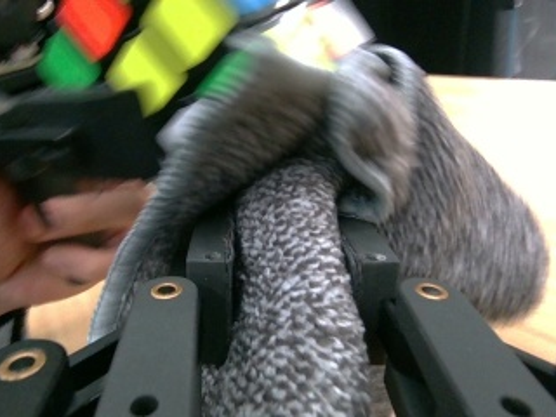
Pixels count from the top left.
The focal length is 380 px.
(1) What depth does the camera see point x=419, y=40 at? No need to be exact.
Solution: The camera is 130 cm from point x=419, y=40.
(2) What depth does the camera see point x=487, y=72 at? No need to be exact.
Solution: The camera is 132 cm from point x=487, y=72.
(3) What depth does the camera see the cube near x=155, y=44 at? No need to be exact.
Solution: The camera is 8 cm from the cube near x=155, y=44.
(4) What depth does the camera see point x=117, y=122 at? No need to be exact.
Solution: The camera is 9 cm from point x=117, y=122.
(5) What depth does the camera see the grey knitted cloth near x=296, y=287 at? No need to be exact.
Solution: The camera is 7 cm from the grey knitted cloth near x=296, y=287.
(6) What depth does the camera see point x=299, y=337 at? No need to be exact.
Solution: The camera is 7 cm from point x=299, y=337.
